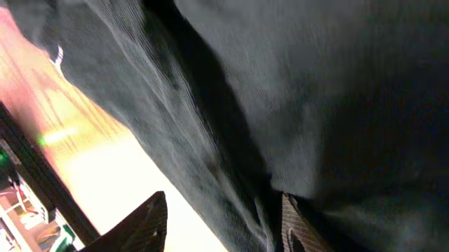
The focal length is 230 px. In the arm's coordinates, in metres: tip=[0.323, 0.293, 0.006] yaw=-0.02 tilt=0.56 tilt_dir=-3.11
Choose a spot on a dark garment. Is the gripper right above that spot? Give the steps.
Dark garment: at (276, 96)
Spot straight below the gripper: (232, 195)
Gap right in the picture: about 0.013 m
Gap up in the picture: about 0.047 m
Picture right, in the arm's axes = (cos(yaw), sin(yaw)) = (cos(-0.02), sin(-0.02)) = (1.000, -0.020)
Picture up, in the arm's axes = (-sin(yaw), cos(yaw)) = (0.020, 1.000)
Move = gap right * picture right + gap up * picture up = 0.013 * (1.000, -0.020) + 0.047 * (0.020, 1.000) = (0.014, 0.047) m
New position = tip + move = (0.323, 0.293) + (0.014, 0.047) = (0.337, 0.340) m
Length of the move = sqrt(0.014^2 + 0.047^2) = 0.049 m
Lined up (within 0.02 m)? 0.049 >= 0.02, so no
